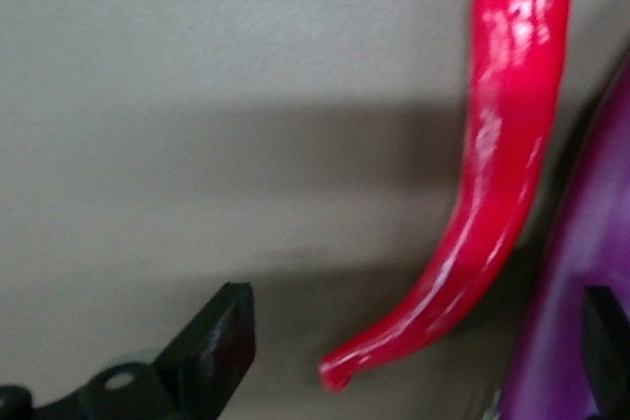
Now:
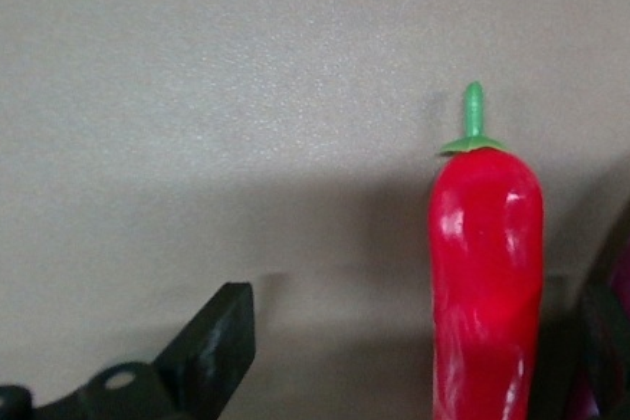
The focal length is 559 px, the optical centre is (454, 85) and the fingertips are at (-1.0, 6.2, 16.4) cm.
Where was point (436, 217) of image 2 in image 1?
[479, 0]
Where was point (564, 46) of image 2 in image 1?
out of view
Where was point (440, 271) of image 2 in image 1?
[480, 46]
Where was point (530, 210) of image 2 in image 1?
[559, 2]
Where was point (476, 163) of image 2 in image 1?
out of view
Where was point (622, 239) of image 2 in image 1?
[628, 48]
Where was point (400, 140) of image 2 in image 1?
out of view
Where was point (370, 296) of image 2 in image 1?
[413, 81]
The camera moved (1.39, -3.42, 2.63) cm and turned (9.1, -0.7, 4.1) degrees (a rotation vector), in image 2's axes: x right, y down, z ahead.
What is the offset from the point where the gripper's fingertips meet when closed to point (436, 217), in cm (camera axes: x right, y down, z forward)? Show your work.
Same point in image 1: (479, 0)
Lens distortion: small
With the camera's turn undone = (479, 0) rotated by (-9.1, 0.7, -4.1) degrees = (483, 88)
Parallax in y = 88 - 217 = -129 px
Pixels from centre = 88 - 85 = 3 px
Depth = (focal length * move down - pixels from centre * move ahead) / parallax = (559 * (-3.42) - 3 * 2.63) / (-129) = (-1911.78 - 7.89) / (-129) = -1919.67 / (-129) = 14.9 cm
Right of the camera = (x - centre x) * depth / focal length = (436 - 454) * 14.9 / 559 = -0.5 cm
Down from the camera = (y - centre y) * depth / focal length = (217 - 85) * 14.9 / 559 = 3.5 cm
Offset = (right, down, depth) - fingertips = (-0.5, 3.5, 14.9) - (-1.0, 6.2, 16.4) = (0.5, -2.7, -1.5) cm
Would closing now pinch that exact spot? no
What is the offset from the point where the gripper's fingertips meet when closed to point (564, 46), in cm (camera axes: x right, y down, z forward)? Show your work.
Same point in image 1: out of view, so can't triangulate
Depth ~ 18.3 cm
Right of the camera = (x - centre x) * depth / focal length = (564 - 454) * 18.3 / 559 = 3.6 cm
Down from the camera = (y - centre y) * depth / focal length = (46 - 85) * 18.3 / 559 = -1.3 cm
Offset = (right, down, depth) - fingertips = (3.6, -1.3, 18.3) - (-1.0, 6.2, 16.4) = (4.6, -7.5, 1.9) cm
Would closing now pinch that exact spot? no
